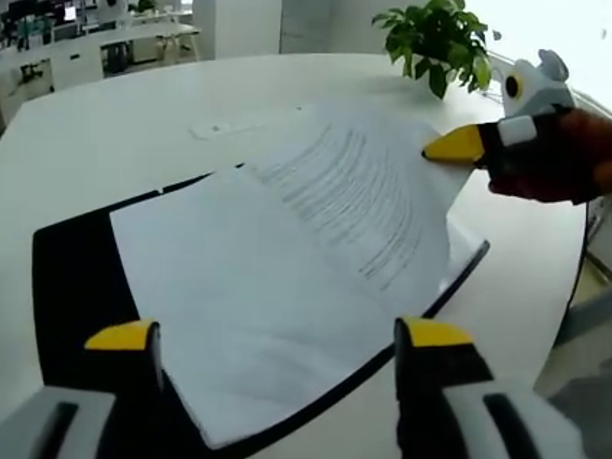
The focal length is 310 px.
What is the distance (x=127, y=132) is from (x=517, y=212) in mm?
706

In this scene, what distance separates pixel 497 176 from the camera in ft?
0.733

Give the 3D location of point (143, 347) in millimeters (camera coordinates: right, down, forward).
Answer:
(-51, 40, 83)

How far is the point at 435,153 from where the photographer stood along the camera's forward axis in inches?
8.65

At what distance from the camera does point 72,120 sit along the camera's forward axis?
1.650 ft

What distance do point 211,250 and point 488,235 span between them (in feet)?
1.166

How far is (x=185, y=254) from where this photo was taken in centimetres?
28.9

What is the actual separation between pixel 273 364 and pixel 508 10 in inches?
105.37

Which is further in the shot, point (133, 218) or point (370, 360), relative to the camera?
point (133, 218)

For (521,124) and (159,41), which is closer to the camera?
(521,124)

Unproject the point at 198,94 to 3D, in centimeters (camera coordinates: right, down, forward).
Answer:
(-25.8, -32.2, 64.8)

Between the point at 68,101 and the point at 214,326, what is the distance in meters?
0.785

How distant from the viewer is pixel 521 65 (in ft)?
0.684

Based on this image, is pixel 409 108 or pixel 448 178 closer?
pixel 448 178

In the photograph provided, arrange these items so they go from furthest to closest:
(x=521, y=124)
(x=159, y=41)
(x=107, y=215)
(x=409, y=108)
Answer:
1. (x=159, y=41)
2. (x=409, y=108)
3. (x=107, y=215)
4. (x=521, y=124)

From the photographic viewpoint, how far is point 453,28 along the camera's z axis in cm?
67.0

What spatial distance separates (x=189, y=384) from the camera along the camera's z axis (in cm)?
19.7

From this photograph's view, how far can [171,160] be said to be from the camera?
416 millimetres

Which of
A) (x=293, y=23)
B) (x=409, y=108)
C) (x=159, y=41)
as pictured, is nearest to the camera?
(x=409, y=108)

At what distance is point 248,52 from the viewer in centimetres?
257.5

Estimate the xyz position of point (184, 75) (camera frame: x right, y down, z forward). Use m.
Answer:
(-0.360, -0.451, 0.767)

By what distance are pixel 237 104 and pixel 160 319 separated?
51.5 cm

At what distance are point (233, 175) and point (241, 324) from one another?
0.704ft
